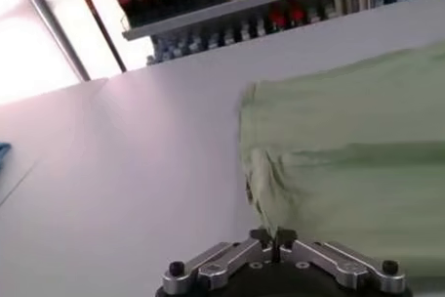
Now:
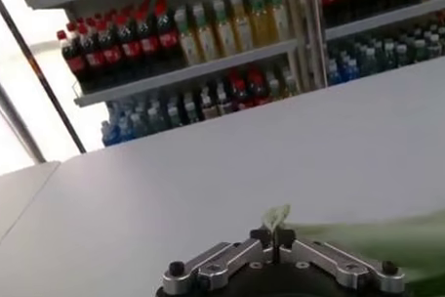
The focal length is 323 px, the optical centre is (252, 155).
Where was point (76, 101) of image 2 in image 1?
[124, 34]
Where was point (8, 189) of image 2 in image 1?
[65, 98]
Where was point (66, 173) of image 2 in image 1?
[112, 86]
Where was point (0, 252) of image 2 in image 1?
[60, 141]
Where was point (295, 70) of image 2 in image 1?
[340, 6]
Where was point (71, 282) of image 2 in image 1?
[112, 161]
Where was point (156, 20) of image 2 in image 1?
out of view
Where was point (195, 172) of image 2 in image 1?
[220, 84]
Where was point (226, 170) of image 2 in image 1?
[247, 83]
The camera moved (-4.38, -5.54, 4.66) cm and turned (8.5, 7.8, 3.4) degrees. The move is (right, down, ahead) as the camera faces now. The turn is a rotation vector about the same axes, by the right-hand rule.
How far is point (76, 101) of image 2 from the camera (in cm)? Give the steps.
Match in image 1: (124, 34)
Lens distortion: small
Without the rotation = (124, 34) rotated by (-8.5, -7.8, -3.4) degrees = (71, 89)
Parallax in y = 89 - 101 = -12 px
Pixels from centre = 89 - 155 = -66 px
Depth = (focal length * move down - pixels from centre * move ahead) / parallax = (323 * (-5.54) - (-66) * 4.66) / (-12) = (-1789.42 - (-307.56)) / (-12) = -1481.86 / (-12) = 123.5 cm
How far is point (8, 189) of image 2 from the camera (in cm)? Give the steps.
Match in image 1: (65, 98)
Lens distortion: small
Without the rotation = (65, 98) rotated by (-8.5, -7.8, -3.4) degrees = (2, 157)
Parallax in y = 157 - 189 = -32 px
Pixels from centre = 157 - 155 = 2 px
Depth = (focal length * move down - pixels from centre * move ahead) / parallax = (323 * (-5.54) - 2 * 4.66) / (-32) = (-1789.42 - 9.32) / (-32) = -1798.74 / (-32) = 56.2 cm
